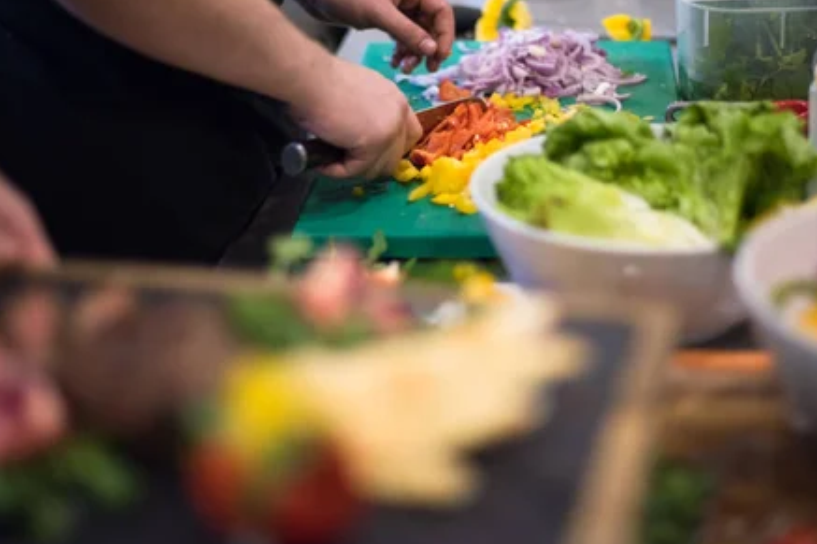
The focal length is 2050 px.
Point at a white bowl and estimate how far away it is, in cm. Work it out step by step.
Pixel: (606, 260)
Edge pixels: (473, 200), (743, 316)
Span in pixels = sqrt((743 - 473)^2 + (316 - 200)^2) = 294 px
Physical span: about 19.2 cm
Distance from the camera = focal length * physical span / span in pixels = 2050 * 19.2 / 294 = 133.9 cm
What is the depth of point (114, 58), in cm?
163.2
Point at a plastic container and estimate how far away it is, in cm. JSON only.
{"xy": [788, 36], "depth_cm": 176.2}
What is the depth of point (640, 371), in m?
1.08
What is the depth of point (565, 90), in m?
1.88
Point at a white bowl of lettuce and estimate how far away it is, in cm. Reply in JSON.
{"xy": [645, 206], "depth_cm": 139.4}
